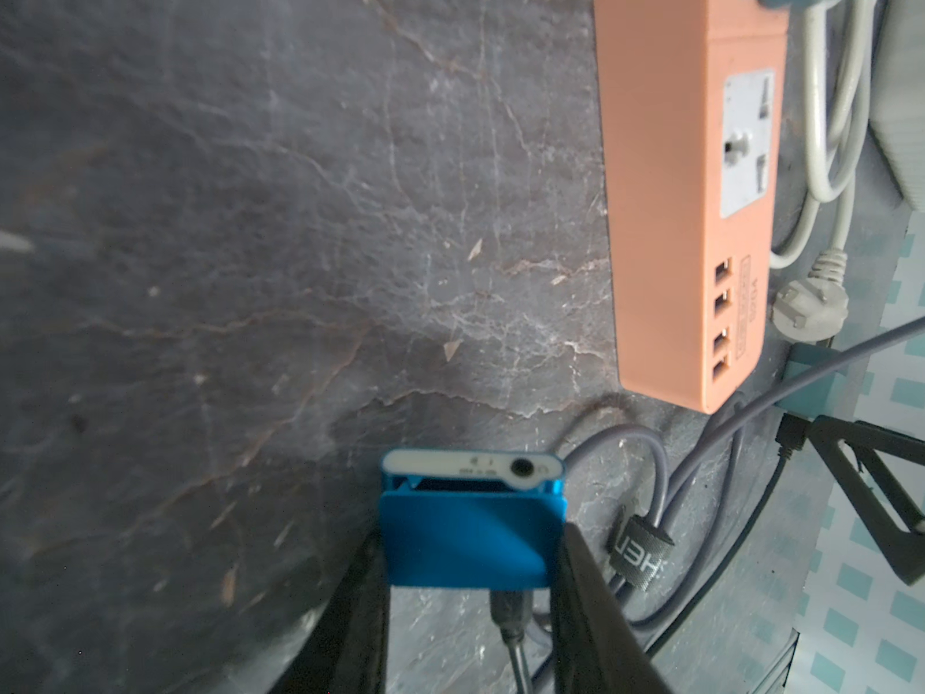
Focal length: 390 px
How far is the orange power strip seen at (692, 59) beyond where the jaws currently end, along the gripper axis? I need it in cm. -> Approx. 5.1cm
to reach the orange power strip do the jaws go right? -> Yes
